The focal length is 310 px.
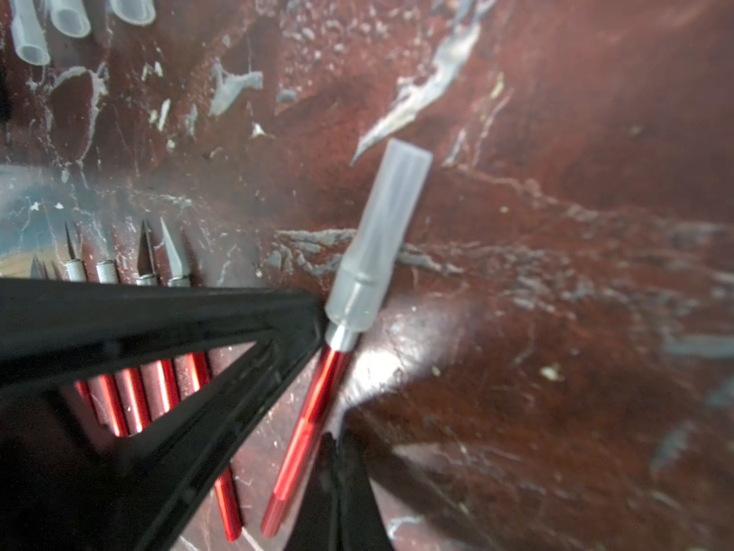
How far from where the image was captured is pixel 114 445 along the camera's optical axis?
75 millimetres

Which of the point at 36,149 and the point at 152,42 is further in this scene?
the point at 36,149

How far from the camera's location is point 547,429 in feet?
0.228

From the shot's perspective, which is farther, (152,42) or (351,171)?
(152,42)

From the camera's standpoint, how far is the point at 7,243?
267mm

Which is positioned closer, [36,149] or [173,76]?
[173,76]

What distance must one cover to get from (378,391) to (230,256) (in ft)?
0.218

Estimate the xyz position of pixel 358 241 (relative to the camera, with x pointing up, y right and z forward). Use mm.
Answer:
(8, -3, 76)

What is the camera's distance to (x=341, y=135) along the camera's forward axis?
77mm

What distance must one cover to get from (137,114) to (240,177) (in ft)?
0.216

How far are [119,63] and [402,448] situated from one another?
17.3 cm

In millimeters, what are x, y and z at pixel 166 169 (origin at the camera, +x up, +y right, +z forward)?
(40, -81, 116)

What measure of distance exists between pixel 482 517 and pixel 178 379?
0.138m

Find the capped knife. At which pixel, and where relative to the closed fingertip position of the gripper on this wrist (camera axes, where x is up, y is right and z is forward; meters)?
(307, 425), offset (0.005, -0.010, 0.002)

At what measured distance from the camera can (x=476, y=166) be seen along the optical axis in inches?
2.56

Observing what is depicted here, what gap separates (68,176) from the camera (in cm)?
16.4

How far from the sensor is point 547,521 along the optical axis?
0.074 meters

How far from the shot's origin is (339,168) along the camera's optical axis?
0.261 ft
